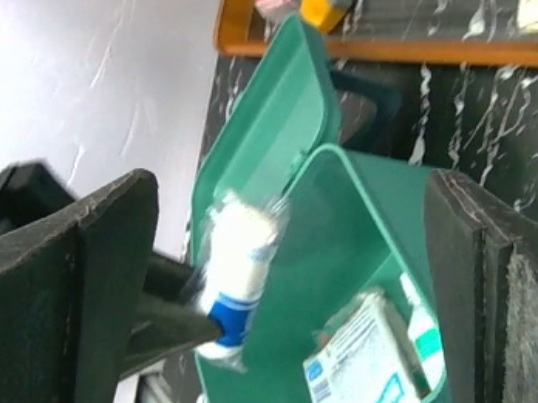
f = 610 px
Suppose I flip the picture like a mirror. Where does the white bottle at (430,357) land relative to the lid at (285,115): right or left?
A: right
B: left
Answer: B
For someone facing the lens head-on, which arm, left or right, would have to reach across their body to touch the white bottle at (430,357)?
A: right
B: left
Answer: A
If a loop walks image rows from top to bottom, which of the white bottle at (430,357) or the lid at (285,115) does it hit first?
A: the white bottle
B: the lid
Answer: B
